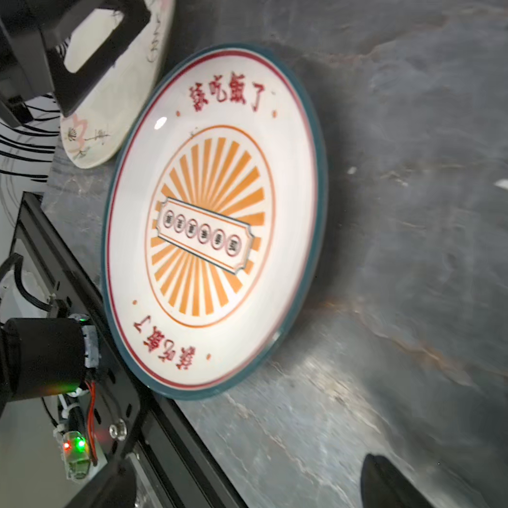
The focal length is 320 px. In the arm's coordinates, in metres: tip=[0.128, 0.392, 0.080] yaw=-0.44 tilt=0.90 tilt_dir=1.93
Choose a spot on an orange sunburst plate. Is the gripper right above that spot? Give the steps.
Orange sunburst plate: pixel (209, 221)
Spot straight below the gripper: (353, 423)
Offset right in the image: about -0.091 m
Offset up in the image: about 0.105 m
Image right, in the arm's axes = (cos(yaw), sin(yaw)) = (cos(-0.44), sin(-0.44)) = (0.905, -0.426)
Image up, in the arm's axes = (-sin(yaw), cos(yaw)) = (0.426, 0.905)
Move = offset right * image right + offset up * image up = -0.091 * (0.905, -0.426) + 0.105 * (0.426, 0.905) = (-0.038, 0.134) m
New position = tip + move = (0.128, 0.392) + (-0.038, 0.134) = (0.090, 0.526) m
Distance to move = sqrt((-0.038)^2 + 0.134^2) = 0.139 m
Lined up (within 0.02 m)? 0.139 >= 0.02, so no
